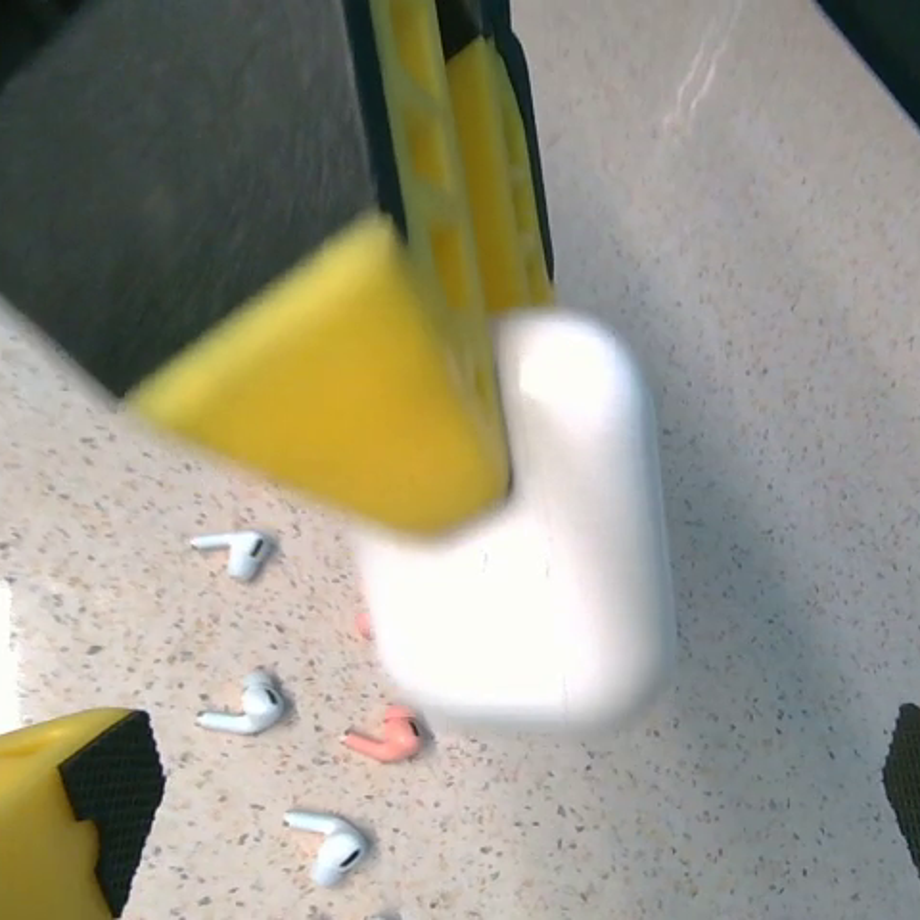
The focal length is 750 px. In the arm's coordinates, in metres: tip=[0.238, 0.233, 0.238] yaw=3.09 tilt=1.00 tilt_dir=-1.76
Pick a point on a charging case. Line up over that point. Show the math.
Charging case: pixel (528, 556)
Spot straight below the gripper: (511, 755)
Gap right in the image ≈ -0.002 m
Gap up in the image ≈ 0.021 m
Image right, in the arm's axes = (cos(yaw), sin(yaw)) = (cos(3.09), sin(3.09)) = (-0.999, 0.052)
Image up, in the arm's axes = (-sin(yaw), cos(yaw)) = (-0.052, -0.999)
Move = gap right × image right + gap up × image up = -0.002 × (-0.999, 0.052) + 0.021 × (-0.052, -0.999) = (0.001, -0.021) m
New position = tip + move = (0.238, 0.233) + (0.001, -0.021) = (0.239, 0.212) m
Distance to move = √(0.001² + (-0.021)²) = 0.021 m
Lined up before moving (within 0.02 m)? 0.021 ≥ 0.02, so no
